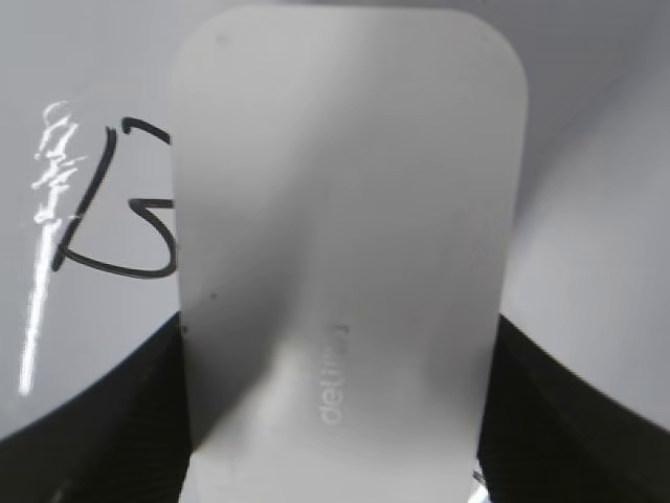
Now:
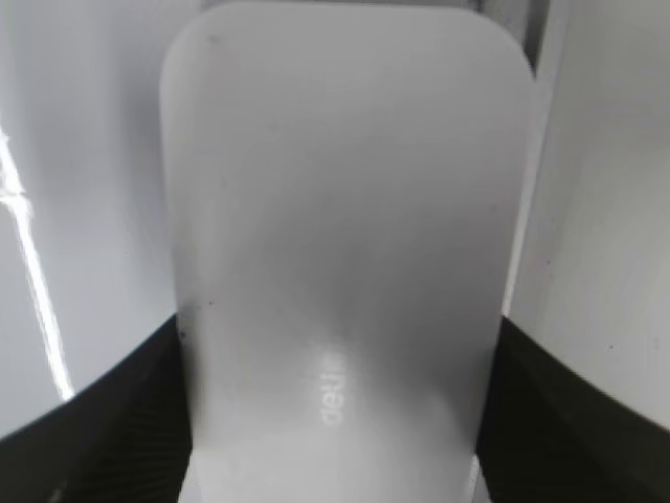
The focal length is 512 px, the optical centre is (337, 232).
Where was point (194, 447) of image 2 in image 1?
moved
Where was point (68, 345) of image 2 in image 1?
[642, 294]
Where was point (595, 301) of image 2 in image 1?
out of view
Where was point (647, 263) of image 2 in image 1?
out of view
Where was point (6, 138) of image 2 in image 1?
out of view
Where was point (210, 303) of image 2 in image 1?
moved
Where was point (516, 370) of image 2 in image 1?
on the gripper
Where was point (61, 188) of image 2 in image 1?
out of view
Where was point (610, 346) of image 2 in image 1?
out of view
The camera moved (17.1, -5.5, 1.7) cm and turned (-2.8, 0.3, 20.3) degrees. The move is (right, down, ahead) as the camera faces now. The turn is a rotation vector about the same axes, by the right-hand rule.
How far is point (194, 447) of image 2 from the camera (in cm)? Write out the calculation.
Same point in image 1: it moved, so can't triangulate
Depth by eye: about 10.9 cm
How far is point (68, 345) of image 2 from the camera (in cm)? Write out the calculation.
Same point in image 1: (642, 294)
Lens distortion: small
Corrected for the turn = (642, 294) rotated by (2.8, -0.3, -20.3) degrees = (637, 160)
Shift in x = 637 - 68 = 569 px
Pixels from centre = 637 - 337 = 300 px
Depth = (focal length * move right - pixels from centre * move ahead) / shift = (512 * 17.1 - 300 * 1.7) / 569 = (8755.2 - 510) / 569 = 8245.2 / 569 = 14.5 cm
